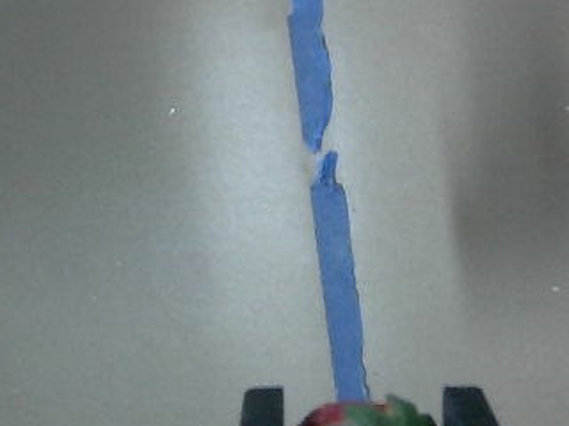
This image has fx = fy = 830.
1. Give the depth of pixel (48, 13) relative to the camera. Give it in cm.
22.5 centimetres.
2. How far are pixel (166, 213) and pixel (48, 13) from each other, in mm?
64 millimetres.
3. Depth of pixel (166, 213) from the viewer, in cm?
23.6 centimetres.
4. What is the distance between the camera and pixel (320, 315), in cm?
23.4 centimetres.
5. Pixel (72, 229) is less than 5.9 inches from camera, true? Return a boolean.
False
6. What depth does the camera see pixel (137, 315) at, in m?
0.248 metres.
